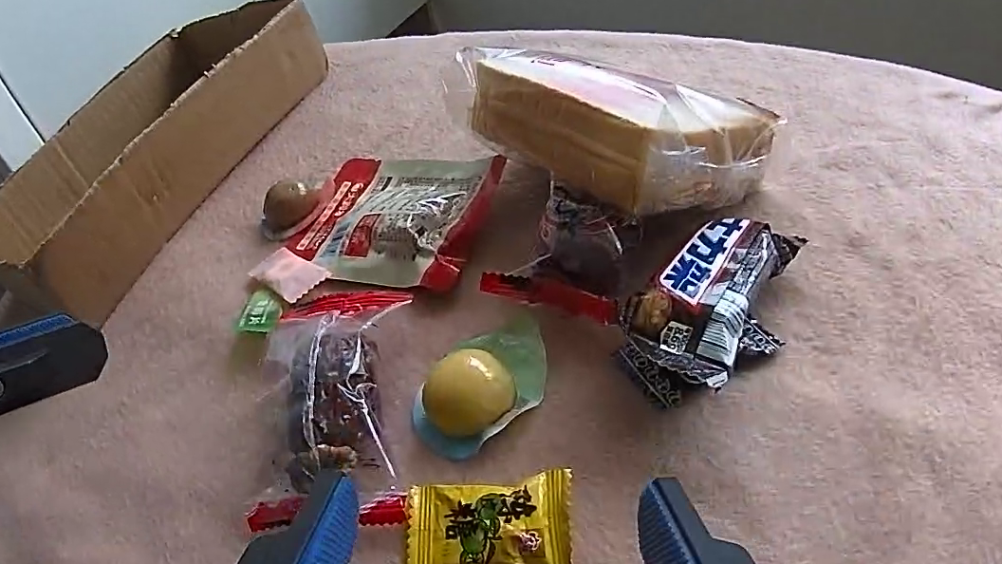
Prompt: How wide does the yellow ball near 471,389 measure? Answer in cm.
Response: roughly 2.7 cm

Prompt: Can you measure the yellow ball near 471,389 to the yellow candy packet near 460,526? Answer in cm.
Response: Roughly 4.1 cm in a straight line.

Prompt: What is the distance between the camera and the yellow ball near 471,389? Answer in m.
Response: The yellow ball near 471,389 sits about 0.174 m away.

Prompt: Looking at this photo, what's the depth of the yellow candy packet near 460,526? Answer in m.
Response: The depth is 0.158 m.

